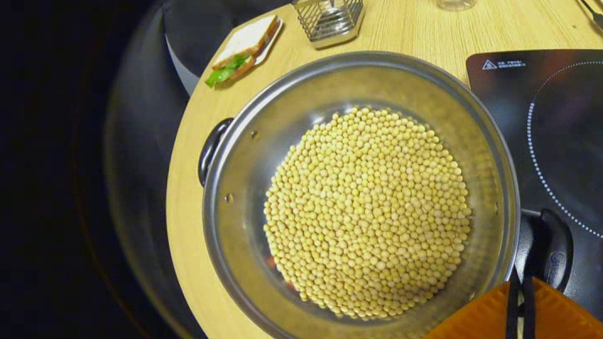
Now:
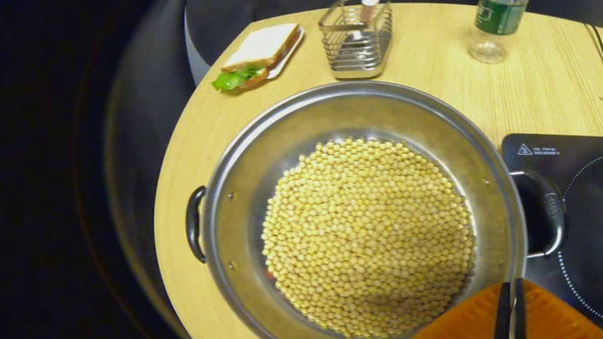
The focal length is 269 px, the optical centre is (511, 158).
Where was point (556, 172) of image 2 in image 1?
[524, 82]
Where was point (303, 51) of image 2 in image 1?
[284, 36]
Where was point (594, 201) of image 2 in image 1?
[569, 106]
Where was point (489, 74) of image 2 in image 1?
[458, 19]
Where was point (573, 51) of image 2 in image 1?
out of view
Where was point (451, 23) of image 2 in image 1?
out of view
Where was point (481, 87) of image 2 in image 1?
[451, 30]
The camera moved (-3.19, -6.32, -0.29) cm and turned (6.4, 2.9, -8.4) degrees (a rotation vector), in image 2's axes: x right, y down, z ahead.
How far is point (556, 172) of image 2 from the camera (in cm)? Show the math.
In image 1: (524, 82)
Lens distortion: too large to triangulate
Estimated depth ≈ 24.0 cm
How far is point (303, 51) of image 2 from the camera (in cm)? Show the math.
In image 1: (284, 36)
Lens distortion: too large to triangulate
Estimated depth ≈ 30.6 cm
